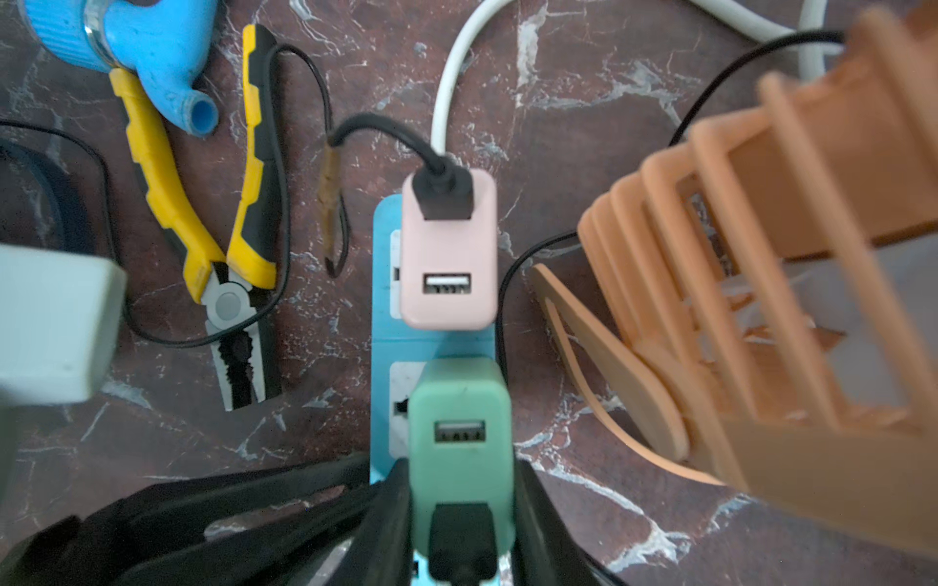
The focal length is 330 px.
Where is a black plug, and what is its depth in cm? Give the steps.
Position in the image: (441, 190)
Opposite edges: (413, 189), (472, 188)
Size in pixels = √((472 − 413)² + (189 − 188)²) = 59 px
Real size ≈ 1.4 cm
Distance = focal length × real size / size in pixels = 330 × 1.4 / 59 = 7.8 cm
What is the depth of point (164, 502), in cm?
10.3
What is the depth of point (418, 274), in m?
0.085
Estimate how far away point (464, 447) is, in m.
0.080
